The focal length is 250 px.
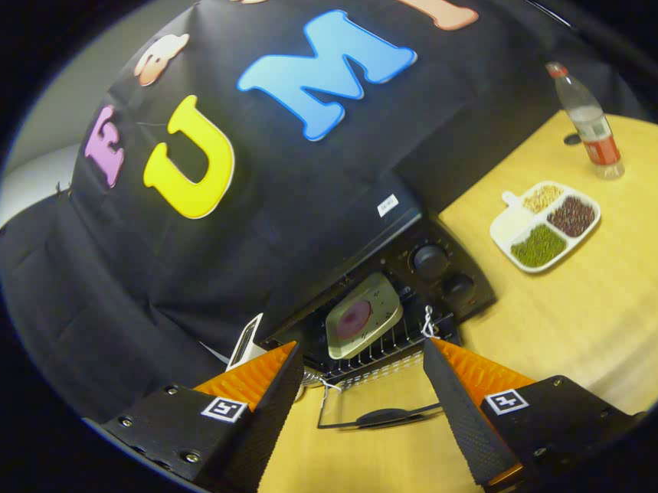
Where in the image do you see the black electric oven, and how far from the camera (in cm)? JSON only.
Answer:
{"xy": [402, 268], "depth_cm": 25.0}

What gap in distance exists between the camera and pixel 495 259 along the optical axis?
12.62 inches

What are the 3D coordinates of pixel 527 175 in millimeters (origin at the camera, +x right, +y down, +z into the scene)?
(399, -166, 361)

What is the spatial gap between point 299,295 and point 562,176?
0.507m

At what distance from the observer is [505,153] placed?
424 millimetres

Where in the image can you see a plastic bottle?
(589,125)

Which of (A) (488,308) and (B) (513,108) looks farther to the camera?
(B) (513,108)

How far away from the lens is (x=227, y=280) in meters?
0.726

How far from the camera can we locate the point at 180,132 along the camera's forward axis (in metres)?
0.501

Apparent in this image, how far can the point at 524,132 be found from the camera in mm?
383

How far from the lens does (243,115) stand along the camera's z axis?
0.472 m

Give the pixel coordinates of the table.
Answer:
[631, 300]

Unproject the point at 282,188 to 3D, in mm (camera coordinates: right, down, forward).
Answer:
(-110, -151, 550)

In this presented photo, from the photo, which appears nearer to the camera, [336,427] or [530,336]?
[530,336]

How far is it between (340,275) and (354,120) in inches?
15.09

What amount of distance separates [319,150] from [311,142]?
2.8cm

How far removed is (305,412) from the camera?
0.395 metres

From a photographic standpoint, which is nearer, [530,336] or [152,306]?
[530,336]

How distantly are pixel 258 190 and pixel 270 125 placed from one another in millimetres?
176

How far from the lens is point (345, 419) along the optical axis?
29.9 centimetres
